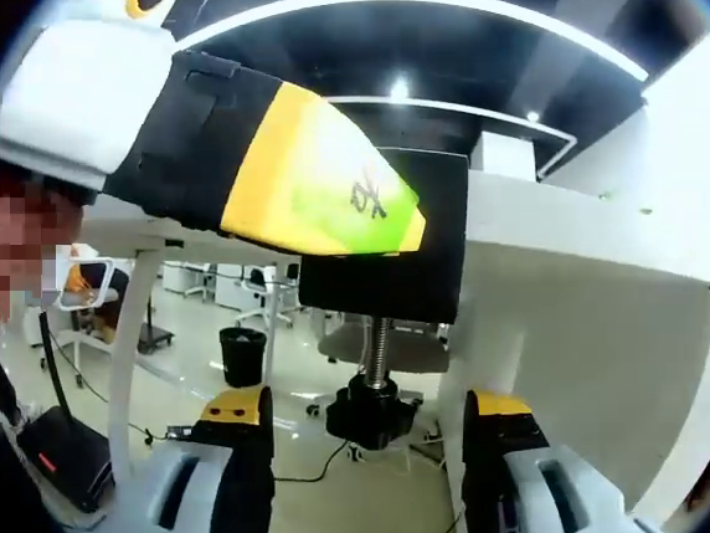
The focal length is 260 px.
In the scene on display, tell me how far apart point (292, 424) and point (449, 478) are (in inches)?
26.71

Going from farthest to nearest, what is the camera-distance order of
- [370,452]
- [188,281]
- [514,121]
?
[188,281] > [514,121] > [370,452]

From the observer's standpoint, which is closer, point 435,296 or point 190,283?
point 435,296

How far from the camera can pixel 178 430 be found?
673mm

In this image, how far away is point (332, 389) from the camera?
4.496 ft

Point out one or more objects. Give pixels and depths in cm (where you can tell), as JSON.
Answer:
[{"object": "desk", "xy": [559, 275]}, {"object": "clamp", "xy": [386, 257]}, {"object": "knob", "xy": [370, 410], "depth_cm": 9.7}]

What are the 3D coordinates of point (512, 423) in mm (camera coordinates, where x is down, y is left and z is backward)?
(55, -53, -67)

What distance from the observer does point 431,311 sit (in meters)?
0.07

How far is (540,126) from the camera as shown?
233.5cm

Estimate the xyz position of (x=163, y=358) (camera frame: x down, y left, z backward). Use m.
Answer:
(0.571, 1.208, -1.243)

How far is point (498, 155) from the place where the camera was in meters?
2.69

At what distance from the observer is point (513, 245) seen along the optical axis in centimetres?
7.3

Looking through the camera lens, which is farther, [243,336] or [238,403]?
[243,336]

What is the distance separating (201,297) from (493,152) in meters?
4.25

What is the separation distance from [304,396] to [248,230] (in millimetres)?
1403

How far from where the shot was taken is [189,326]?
1.99m

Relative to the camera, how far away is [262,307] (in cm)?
259.0

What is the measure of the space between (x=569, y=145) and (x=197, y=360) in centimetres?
464.8
